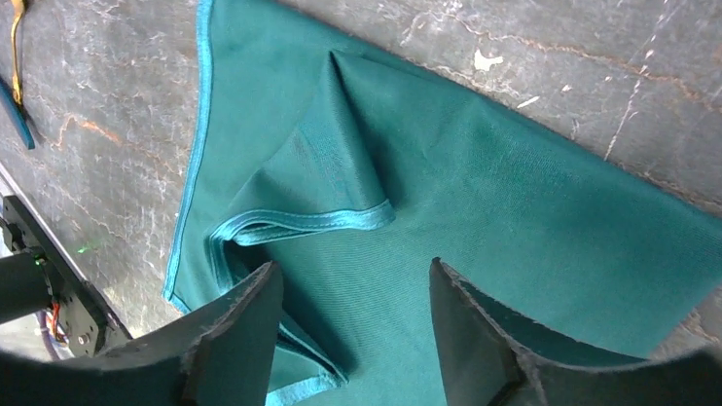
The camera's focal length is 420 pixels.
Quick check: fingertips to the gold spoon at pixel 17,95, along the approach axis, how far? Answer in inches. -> To be level with the gold spoon at pixel 17,95, the gripper must still advance 10.1in.
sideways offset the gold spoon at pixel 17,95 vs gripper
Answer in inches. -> I need to move sideways to line up with the gold spoon at pixel 17,95, and the move is 12.6in to the left.
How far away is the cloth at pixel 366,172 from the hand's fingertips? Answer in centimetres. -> Right now, the cloth at pixel 366,172 is 4.7cm from the gripper tips.
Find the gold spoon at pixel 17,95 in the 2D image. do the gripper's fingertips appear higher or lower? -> The gripper's fingertips are lower in the 2D image.
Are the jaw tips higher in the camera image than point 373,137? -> No.
